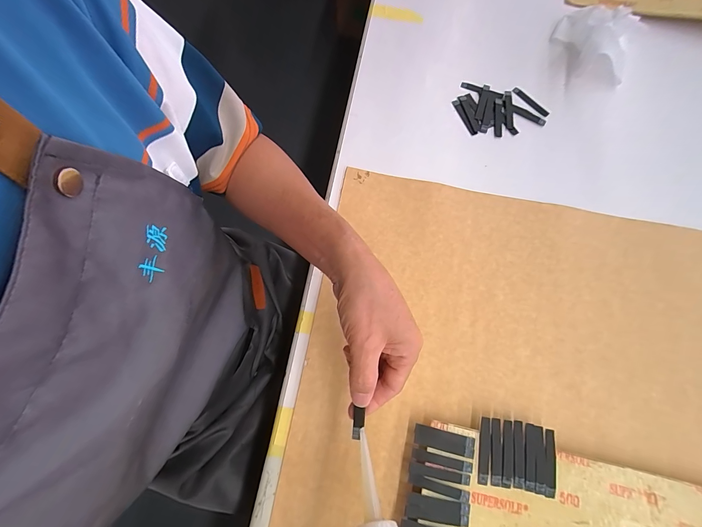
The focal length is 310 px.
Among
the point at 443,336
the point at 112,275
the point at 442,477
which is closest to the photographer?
the point at 112,275

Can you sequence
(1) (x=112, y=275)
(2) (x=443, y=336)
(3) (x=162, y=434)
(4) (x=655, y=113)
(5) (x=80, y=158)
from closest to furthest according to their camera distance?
(5) (x=80, y=158) → (1) (x=112, y=275) → (3) (x=162, y=434) → (2) (x=443, y=336) → (4) (x=655, y=113)

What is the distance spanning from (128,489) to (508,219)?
0.454 meters

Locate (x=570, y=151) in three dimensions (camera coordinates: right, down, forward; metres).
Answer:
(0.311, -0.159, 0.442)

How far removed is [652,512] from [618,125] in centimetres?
47.0

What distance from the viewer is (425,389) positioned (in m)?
0.337

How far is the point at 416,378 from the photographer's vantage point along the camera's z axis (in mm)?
339

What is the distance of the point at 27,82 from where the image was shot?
153 millimetres

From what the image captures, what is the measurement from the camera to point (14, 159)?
0.482 feet

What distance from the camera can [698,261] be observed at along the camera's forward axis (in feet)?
1.220

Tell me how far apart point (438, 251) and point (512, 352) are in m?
0.140

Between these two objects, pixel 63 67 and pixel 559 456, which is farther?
pixel 559 456

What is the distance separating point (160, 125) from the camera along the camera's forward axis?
227 millimetres

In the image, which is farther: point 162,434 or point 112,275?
point 162,434

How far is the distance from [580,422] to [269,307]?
417mm

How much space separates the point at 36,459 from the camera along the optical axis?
6.59 inches

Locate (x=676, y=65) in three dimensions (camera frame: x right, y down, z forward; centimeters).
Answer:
(45.5, -27.7, 43.6)

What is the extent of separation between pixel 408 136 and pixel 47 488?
0.467 metres

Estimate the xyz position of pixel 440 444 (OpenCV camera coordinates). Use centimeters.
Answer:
(8.8, 17.9, 30.8)

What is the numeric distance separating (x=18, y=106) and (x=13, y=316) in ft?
0.330

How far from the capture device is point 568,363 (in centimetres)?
34.7

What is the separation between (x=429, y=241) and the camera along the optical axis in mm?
382
